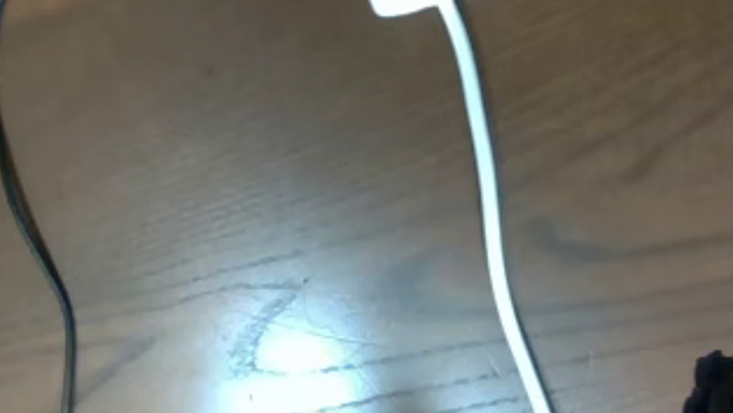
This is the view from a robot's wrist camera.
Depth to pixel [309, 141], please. Depth: 38.6 centimetres.
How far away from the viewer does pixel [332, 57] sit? 37.5 centimetres.
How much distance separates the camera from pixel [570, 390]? The camera is 41.6 centimetres from pixel [570, 390].
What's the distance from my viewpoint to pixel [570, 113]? The depth is 38.0 centimetres.
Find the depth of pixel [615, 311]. 40.5 centimetres.
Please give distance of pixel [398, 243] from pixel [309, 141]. ~7.0 centimetres
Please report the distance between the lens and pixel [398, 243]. About 39.8 centimetres from the camera.
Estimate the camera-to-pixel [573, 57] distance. Close to 37.3 centimetres.
